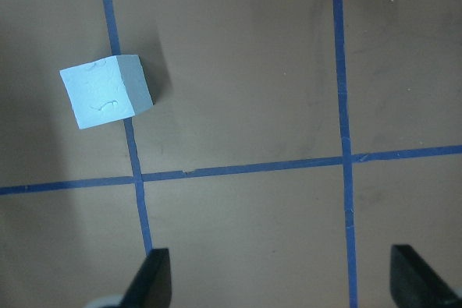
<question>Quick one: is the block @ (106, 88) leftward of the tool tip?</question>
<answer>yes</answer>
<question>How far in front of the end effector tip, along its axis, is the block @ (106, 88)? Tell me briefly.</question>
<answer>Still 19.6 cm.</answer>
